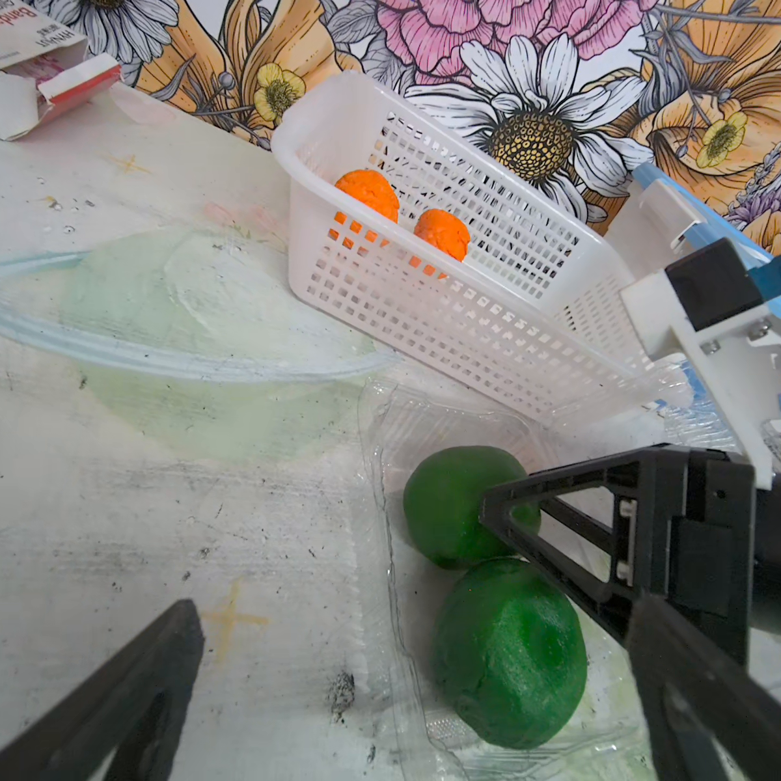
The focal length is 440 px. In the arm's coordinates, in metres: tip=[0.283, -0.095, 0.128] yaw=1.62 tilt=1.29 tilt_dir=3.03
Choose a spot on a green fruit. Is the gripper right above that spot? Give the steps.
Green fruit: pixel (511, 655)
Spot straight below the gripper: (268, 724)
Error right in the picture ~ 0.087 m
Error up in the picture ~ 0.023 m
Picture right, in the arm's axes = (cos(yaw), sin(yaw)) = (cos(1.62), sin(1.62)) = (-0.049, 0.999)
Picture up, in the arm's axes = (-sin(yaw), cos(yaw)) = (-0.999, -0.049)
Move = error right * picture right + error up * picture up = 0.087 * (-0.049, 0.999) + 0.023 * (-0.999, -0.049) = (-0.027, 0.086) m
Target = tip + move = (0.283, -0.095) + (-0.027, 0.086) = (0.256, -0.009) m
Distance to move = sqrt((-0.027)**2 + 0.086**2) = 0.090 m
Lined up (within 0.02 m)? 0.090 >= 0.02, so no
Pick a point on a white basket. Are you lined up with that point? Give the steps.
White basket: pixel (520, 327)
Spot straight below the gripper: (268, 724)
Error right in the picture ~ 0.101 m
Error up in the picture ~ 0.203 m
Picture right, in the arm's axes = (cos(yaw), sin(yaw)) = (cos(1.62), sin(1.62)) = (-0.049, 0.999)
Picture up, in the arm's axes = (-sin(yaw), cos(yaw)) = (-0.999, -0.049)
Move = error right * picture right + error up * picture up = 0.101 * (-0.049, 0.999) + 0.203 * (-0.999, -0.049) = (-0.208, 0.091) m
Target = tip + move = (0.283, -0.095) + (-0.208, 0.091) = (0.075, -0.004) m
Distance to move = sqrt((-0.208)**2 + 0.091**2) = 0.227 m
Lined up (within 0.02 m)? 0.227 >= 0.02, so no
